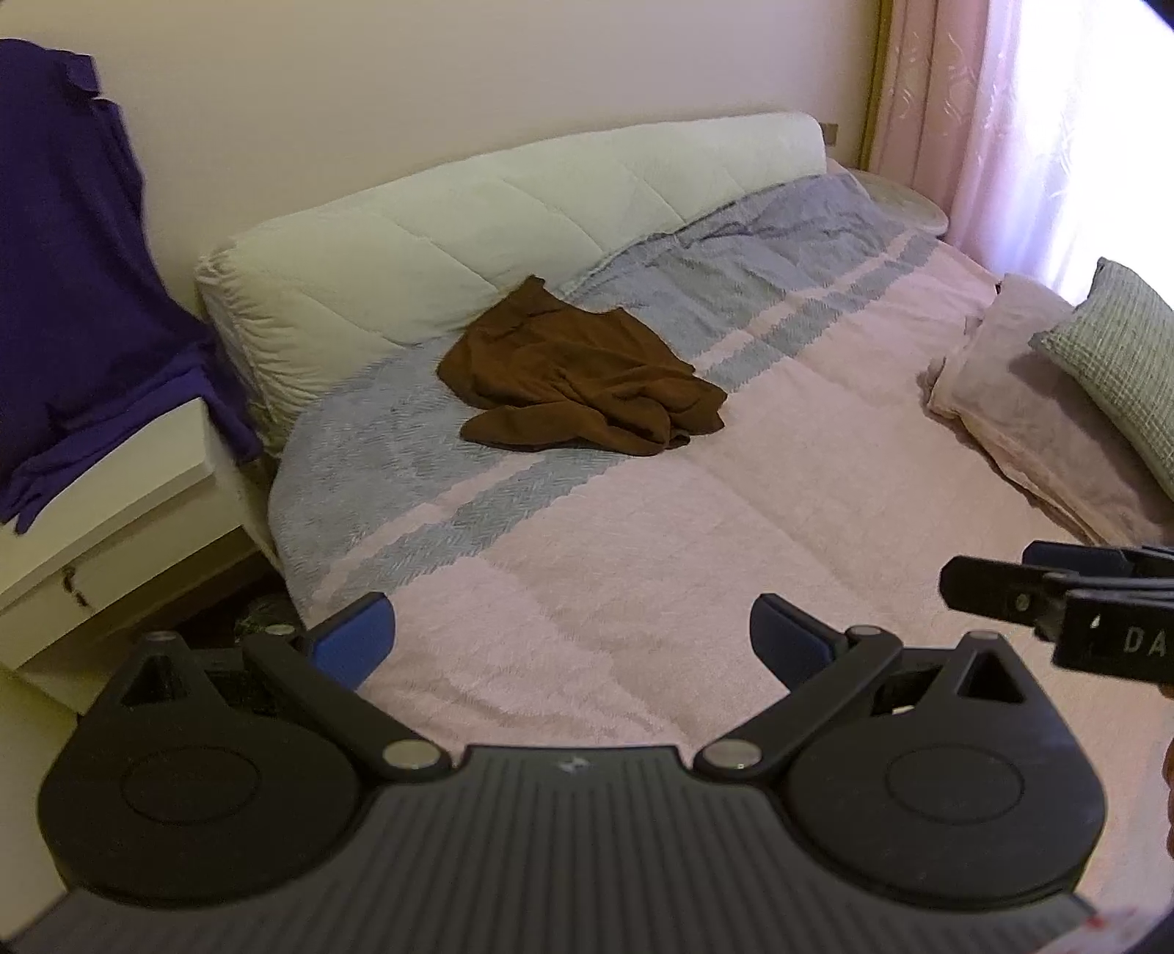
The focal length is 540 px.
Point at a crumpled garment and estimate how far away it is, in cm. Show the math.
Pixel: (580, 381)
Edges: (440, 360), (695, 374)
Size in the image = sqrt((695 - 440)^2 + (374 - 360)^2) = 255 px
Real size ≈ 37.8 cm
Distance from the camera = focal length * real size / size in the image = 540 * 37.8 / 255 = 80.0 cm
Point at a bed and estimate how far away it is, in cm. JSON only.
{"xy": [661, 558], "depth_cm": 59.4}
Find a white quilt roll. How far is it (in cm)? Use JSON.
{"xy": [470, 241], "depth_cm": 81.9}
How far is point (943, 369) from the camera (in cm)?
76.1
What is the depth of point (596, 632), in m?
0.519
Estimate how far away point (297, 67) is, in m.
0.600
